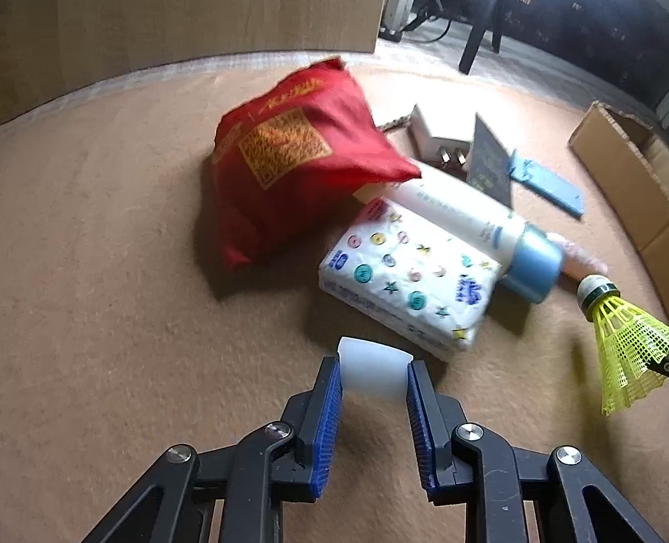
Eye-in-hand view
Q: The small white translucent cap located at x=372, y=353 is how far from the camera? (Unit: centimetres)
A: I'd estimate 11.7 cm.
Q: The shuttlecock located at x=624, y=339 is how far from the camera? (Unit: centimetres)
A: I'd estimate 11.2 cm.
Q: The spot at x=271, y=400 is how far from the camera? (Unit: centimetres)
A: I'd estimate 13.3 cm.
Q: The spot at x=403, y=356 is how far from the camera? (Unit: centimetres)
A: I'd estimate 11.7 cm.
Q: The spot at x=359, y=402 is how far from the camera? (Unit: centimetres)
A: I'd estimate 13.6 cm.
Q: The spot at x=245, y=141 is how far from the camera? (Unit: centimetres)
A: I'd estimate 14.7 cm.
Q: For this image, determine the depth of the spot at x=404, y=100. (Unit: centimetres)
A: That's 26.3 cm.
Q: What is the distance between the camera and the spot at x=512, y=202? (Unit: centimetres)
A: 21.1 cm or so.
